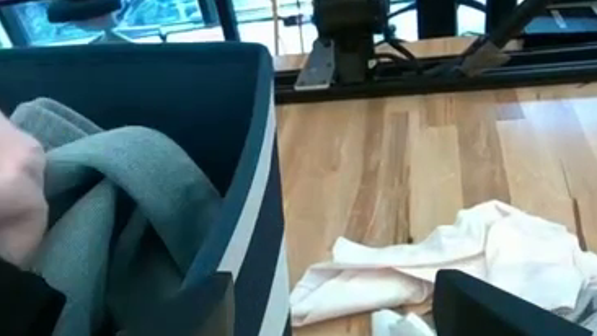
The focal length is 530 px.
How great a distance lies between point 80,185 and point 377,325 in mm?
318

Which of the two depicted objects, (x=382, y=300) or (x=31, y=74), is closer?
(x=31, y=74)

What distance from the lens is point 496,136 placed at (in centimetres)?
75.5

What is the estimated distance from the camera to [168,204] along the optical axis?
20.9 cm

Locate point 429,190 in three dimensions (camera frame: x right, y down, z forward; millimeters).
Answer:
(162, 28, 662)

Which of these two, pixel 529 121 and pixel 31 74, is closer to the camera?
pixel 31 74

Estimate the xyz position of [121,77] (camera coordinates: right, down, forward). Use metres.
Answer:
(-0.096, -0.048, 0.285)

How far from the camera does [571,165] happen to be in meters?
0.67

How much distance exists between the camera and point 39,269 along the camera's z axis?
0.623 feet

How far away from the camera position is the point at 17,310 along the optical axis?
161 mm

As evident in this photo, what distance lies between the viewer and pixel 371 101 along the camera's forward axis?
2.970ft

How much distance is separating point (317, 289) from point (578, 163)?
396 millimetres

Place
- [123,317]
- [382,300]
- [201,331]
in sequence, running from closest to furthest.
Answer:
[201,331], [123,317], [382,300]

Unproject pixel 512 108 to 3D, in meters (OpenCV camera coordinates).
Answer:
(0.324, -0.088, 0.823)

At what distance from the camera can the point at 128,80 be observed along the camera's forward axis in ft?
0.93

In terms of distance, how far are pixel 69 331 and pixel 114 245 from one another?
0.140 ft

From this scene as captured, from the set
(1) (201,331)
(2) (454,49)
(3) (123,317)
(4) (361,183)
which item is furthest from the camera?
(2) (454,49)

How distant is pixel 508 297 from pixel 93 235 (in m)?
0.16

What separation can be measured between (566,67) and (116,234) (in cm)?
84.4

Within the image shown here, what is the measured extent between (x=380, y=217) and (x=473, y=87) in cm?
38.6

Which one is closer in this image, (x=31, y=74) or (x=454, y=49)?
(x=31, y=74)

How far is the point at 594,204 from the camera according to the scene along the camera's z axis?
59.7 centimetres

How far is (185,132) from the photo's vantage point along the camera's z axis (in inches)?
11.33
